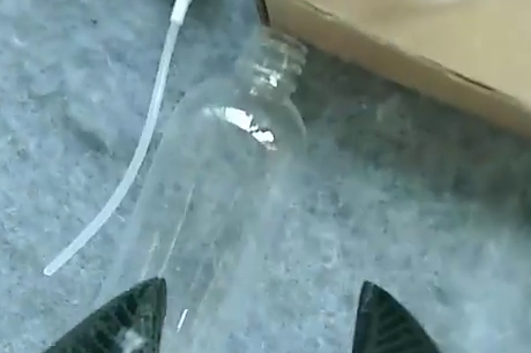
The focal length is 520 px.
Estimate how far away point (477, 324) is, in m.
0.157
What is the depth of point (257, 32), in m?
0.168
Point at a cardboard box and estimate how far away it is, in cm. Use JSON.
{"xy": [488, 57], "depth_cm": 15.3}
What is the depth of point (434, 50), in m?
0.156
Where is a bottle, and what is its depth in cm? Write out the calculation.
Location: (209, 210)
Edges: (140, 195), (268, 245)
Span in the image = √((268 - 140)² + (245 - 195)²) = 137 px
Physical span ≈ 4.6 cm
Depth = focal length × physical span / span in the image = 520 × 4.6 / 137 = 17.5 cm
